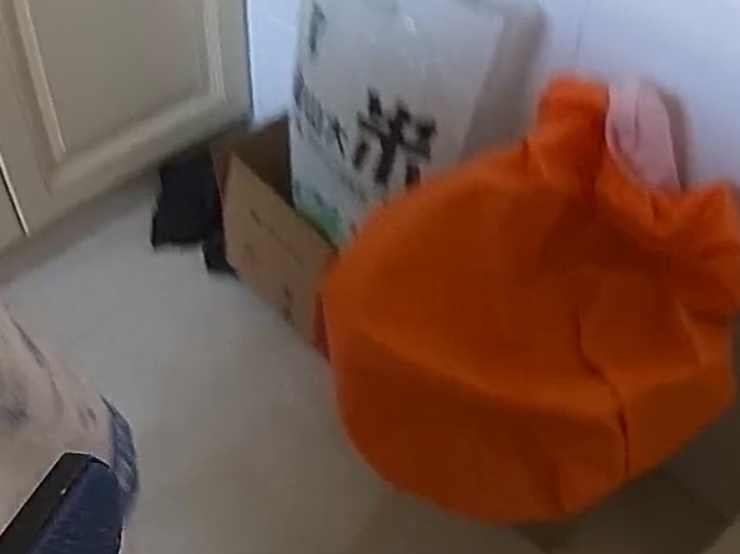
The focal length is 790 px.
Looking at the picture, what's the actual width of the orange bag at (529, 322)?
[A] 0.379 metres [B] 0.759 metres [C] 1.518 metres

[A]

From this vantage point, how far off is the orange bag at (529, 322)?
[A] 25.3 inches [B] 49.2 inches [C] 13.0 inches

[A]

